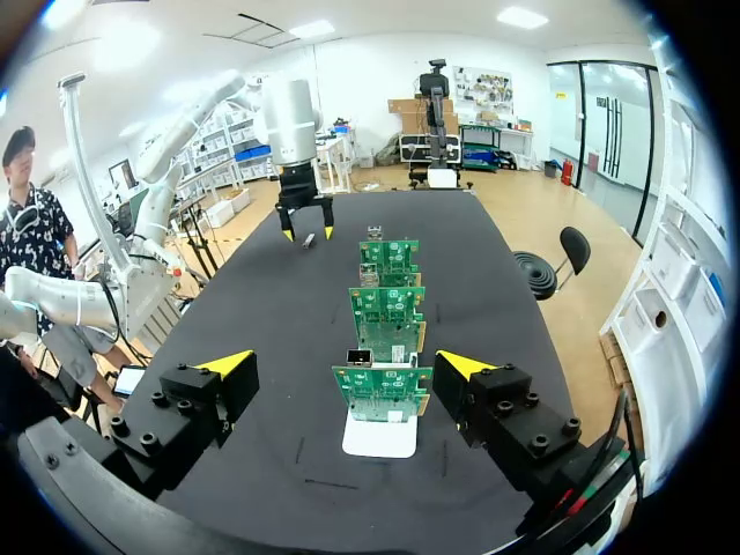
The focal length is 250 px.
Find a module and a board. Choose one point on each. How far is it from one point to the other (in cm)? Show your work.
Module: at (389, 324), depth ≈ 23.3 cm
Board: at (378, 393), depth ≈ 17.0 cm
Offset across the image ≈ 4.5 cm
Depth offset = 23.3 - 17.0 = 6.3 cm
Straight-line distance = √(offset across the image² + depth offset²) = √(4.5² + 6.3²) = 7.7 cm
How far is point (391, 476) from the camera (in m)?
0.184
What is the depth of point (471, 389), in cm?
7.0
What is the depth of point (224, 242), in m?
2.470
